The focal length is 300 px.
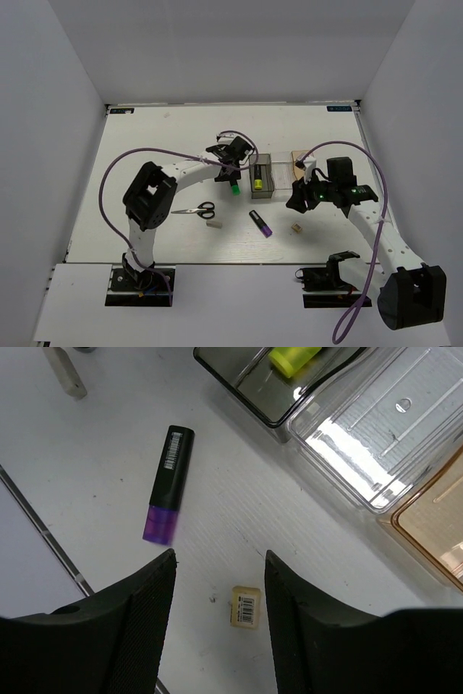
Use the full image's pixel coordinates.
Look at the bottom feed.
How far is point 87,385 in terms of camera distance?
297 mm

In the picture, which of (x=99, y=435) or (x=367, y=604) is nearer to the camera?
(x=367, y=604)

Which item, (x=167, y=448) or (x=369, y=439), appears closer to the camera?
(x=369, y=439)

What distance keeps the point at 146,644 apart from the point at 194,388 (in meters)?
0.232

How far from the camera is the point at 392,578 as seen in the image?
0.746 feet

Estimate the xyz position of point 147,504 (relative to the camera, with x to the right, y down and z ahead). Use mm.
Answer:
(-79, -15, 282)

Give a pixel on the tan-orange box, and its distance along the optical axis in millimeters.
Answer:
[445, 526], 217 millimeters

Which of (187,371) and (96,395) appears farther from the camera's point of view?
(96,395)

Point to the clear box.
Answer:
[369,427]

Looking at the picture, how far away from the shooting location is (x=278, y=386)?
0.808 feet

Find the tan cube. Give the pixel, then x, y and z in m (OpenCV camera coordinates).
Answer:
(245,605), at (0.012, 0.071, 0.246)

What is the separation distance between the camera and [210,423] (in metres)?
0.264

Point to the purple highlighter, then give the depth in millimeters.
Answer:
(167, 484), 261 millimeters

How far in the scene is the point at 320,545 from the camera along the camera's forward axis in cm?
24.1

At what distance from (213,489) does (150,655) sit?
0.179 meters

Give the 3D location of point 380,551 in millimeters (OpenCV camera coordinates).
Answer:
(115, 24, 229)

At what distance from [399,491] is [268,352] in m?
0.154

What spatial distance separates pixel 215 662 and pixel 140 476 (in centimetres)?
18.6

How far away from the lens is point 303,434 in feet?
0.794

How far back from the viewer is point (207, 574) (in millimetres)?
268

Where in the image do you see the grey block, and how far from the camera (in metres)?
[64, 369], 0.282 metres

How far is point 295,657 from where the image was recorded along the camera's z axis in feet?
0.238
